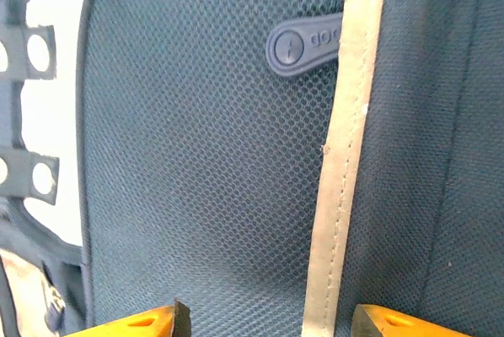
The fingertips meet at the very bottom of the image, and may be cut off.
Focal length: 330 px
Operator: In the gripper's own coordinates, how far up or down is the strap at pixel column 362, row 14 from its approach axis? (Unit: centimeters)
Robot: up: 7.9 cm
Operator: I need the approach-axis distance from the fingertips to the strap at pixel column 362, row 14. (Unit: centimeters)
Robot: 2.0 cm
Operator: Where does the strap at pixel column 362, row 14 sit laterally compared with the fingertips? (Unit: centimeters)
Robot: right: 2.1 cm
